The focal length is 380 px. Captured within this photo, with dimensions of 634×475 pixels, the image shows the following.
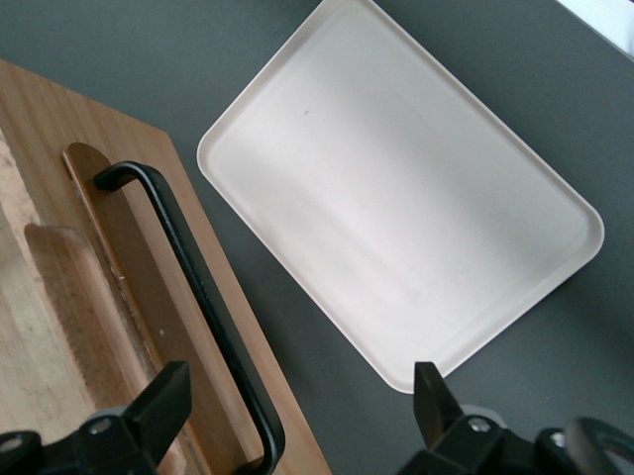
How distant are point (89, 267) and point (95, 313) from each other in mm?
22

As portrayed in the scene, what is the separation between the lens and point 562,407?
1.260 ft

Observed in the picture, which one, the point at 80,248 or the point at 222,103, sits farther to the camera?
the point at 222,103

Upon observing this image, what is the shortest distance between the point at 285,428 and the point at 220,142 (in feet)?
1.099

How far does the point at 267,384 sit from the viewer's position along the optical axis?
25.6cm

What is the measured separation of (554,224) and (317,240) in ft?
0.807

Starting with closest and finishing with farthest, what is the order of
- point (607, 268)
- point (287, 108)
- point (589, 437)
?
point (589, 437), point (607, 268), point (287, 108)

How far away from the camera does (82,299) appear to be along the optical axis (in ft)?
0.553

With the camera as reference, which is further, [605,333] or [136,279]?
[605,333]

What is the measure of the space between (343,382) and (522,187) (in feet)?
0.938

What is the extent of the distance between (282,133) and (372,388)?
0.309 metres

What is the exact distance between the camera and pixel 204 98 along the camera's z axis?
466mm

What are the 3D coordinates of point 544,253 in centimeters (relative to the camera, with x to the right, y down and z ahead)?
(22.6, 1.6, 38.4)

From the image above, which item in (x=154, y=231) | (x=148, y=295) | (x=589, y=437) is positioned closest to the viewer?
(x=589, y=437)

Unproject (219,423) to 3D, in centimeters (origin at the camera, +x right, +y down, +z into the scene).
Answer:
(-5.0, 9.2, 18.8)

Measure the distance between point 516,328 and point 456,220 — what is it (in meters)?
0.127

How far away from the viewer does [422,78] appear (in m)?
0.407

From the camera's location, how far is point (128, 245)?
197mm

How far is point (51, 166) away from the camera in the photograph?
0.614ft

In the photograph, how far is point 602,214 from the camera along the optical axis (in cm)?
37.3

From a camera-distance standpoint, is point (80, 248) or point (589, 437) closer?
point (589, 437)

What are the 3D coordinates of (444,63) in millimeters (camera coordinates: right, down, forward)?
(131, -186, 404)

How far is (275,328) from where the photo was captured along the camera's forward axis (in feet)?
1.480
